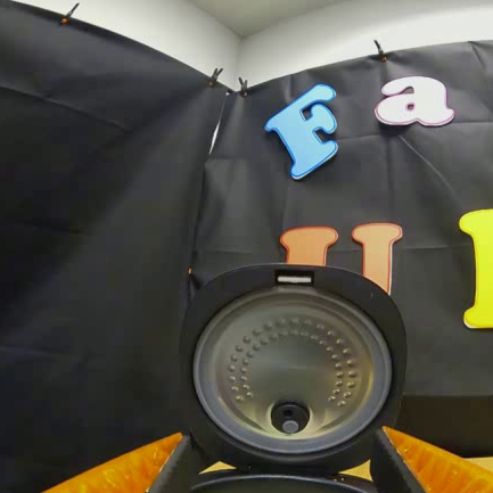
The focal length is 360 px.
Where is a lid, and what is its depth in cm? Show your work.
Position in the image: (290, 328)
Edge pixels: (185, 365), (402, 369)
Span in pixels = √((402 - 185)² + (369 - 365)²) = 217 px
Real span ≈ 20.9 cm
Depth = focal length · real span / span in pixels = 360 · 20.9 / 217 = 34.7 cm
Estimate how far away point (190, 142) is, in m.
1.068
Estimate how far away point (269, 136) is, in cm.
108.5
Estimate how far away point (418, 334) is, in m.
0.742
